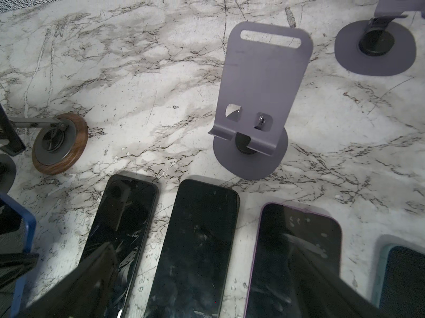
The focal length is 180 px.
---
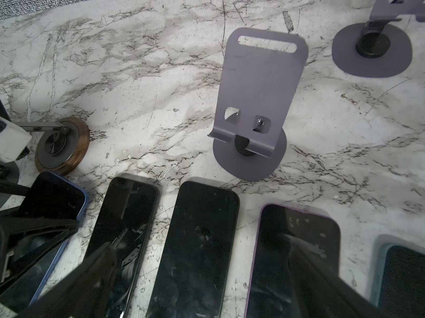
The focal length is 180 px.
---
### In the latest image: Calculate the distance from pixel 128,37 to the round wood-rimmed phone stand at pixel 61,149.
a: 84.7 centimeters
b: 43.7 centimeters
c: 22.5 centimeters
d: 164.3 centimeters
c

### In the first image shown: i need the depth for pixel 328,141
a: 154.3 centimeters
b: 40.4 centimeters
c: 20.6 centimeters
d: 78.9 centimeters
c

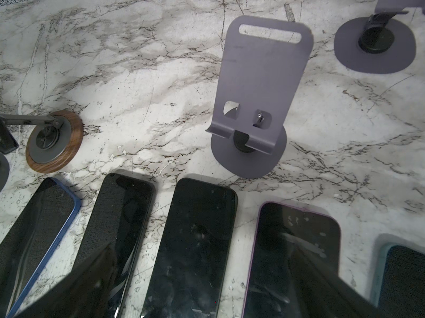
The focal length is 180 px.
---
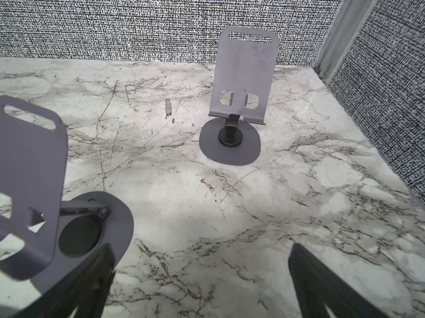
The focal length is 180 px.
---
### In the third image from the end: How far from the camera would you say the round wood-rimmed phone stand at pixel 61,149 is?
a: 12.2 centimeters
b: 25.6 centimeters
b

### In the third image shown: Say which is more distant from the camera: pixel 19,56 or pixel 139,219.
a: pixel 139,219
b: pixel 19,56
b

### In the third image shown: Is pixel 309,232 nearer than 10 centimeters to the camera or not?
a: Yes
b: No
b

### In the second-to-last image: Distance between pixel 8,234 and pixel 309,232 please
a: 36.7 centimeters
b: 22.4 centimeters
a

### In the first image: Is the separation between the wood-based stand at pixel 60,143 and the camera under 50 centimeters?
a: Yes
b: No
a

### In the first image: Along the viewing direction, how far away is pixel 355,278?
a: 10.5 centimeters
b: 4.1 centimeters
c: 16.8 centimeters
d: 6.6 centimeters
c

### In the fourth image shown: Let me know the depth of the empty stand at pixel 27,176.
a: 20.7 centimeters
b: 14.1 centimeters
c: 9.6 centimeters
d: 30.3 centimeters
c

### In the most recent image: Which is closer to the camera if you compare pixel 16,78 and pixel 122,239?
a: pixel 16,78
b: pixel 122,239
b

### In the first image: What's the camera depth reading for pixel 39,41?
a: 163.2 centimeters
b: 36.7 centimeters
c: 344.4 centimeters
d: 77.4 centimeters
b

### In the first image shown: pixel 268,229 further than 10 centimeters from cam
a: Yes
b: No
a

